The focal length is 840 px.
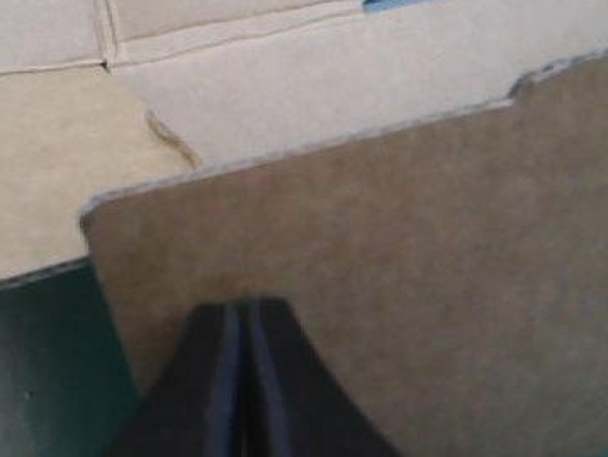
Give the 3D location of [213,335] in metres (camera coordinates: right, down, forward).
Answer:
(-0.011, 0.013, 0.105)

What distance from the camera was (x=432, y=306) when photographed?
13.1 centimetres

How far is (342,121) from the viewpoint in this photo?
0.190 meters

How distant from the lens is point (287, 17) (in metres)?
0.190

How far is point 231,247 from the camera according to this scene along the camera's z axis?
0.377ft

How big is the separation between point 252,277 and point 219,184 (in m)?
0.016

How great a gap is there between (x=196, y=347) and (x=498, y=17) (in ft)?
0.406

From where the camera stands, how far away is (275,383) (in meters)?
0.094

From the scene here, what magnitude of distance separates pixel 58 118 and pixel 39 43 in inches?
0.72

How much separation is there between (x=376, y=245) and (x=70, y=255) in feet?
0.288

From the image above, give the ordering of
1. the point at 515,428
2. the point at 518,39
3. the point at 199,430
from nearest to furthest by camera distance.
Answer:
1. the point at 199,430
2. the point at 515,428
3. the point at 518,39

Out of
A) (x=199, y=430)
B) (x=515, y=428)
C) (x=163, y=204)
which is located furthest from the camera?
(x=515, y=428)

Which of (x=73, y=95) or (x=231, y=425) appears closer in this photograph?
(x=231, y=425)

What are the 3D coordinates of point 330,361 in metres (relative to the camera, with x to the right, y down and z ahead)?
(0.004, 0.020, 0.131)

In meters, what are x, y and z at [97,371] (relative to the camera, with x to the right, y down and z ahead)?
(-0.045, 0.031, 0.186)

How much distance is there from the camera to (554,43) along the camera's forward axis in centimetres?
19.3

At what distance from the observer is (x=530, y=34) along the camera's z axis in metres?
0.192

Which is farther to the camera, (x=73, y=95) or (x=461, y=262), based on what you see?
(x=73, y=95)

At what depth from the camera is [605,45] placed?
0.193m

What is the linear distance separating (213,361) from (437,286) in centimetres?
4.3

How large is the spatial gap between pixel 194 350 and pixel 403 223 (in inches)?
1.46

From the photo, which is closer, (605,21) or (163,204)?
(163,204)

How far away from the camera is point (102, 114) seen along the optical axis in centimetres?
18.7
